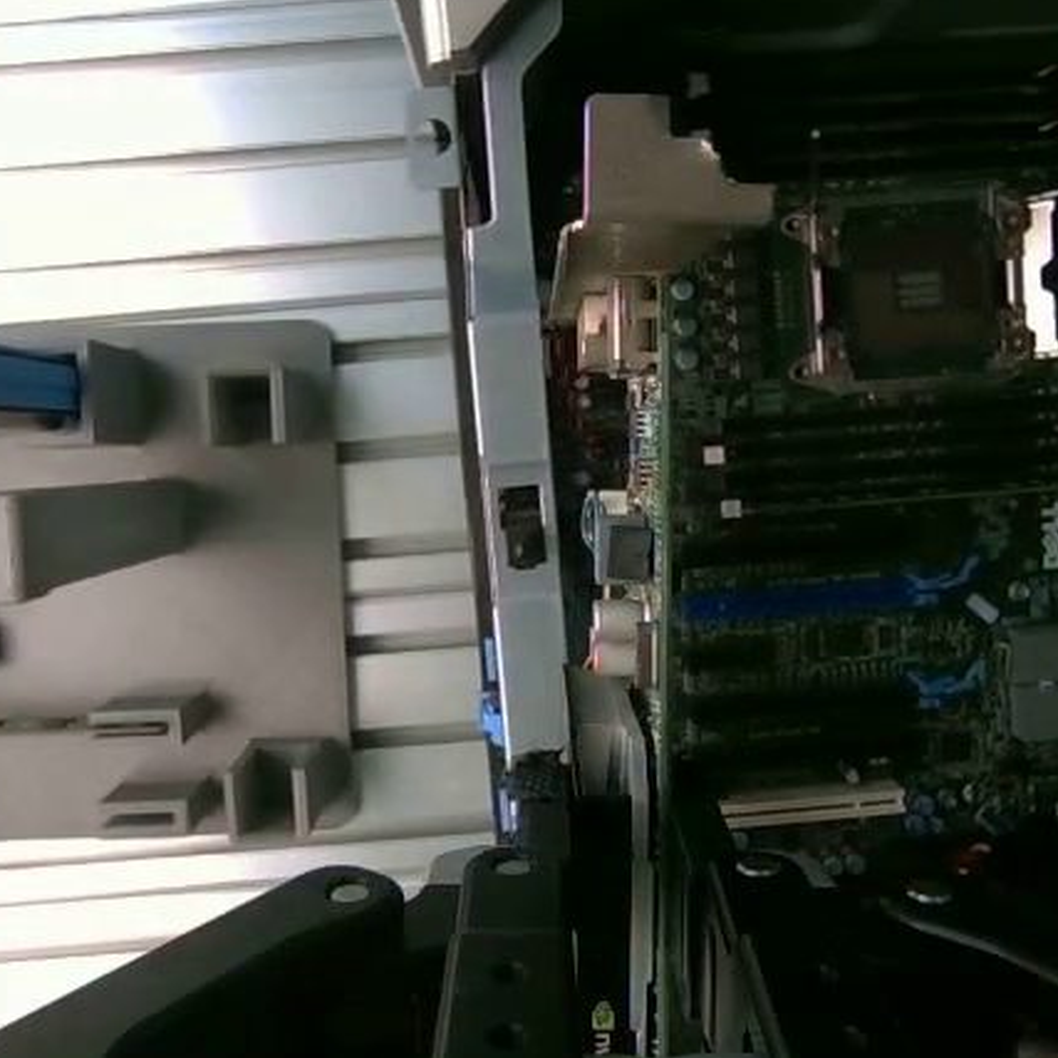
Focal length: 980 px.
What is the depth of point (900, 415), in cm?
37.9
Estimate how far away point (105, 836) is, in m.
0.38
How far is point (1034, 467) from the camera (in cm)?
38.1
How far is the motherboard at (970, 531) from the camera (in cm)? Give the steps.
Physical span ≈ 26.0 cm
Edge pixels: (939, 178), (997, 830)
Apparent span = sqrt((997 - 939)^2 + (830 - 178)^2) = 655 px
Distance from the camera = focal length * physical span / apparent span = 980 * 26.0 / 655 = 38.9 cm
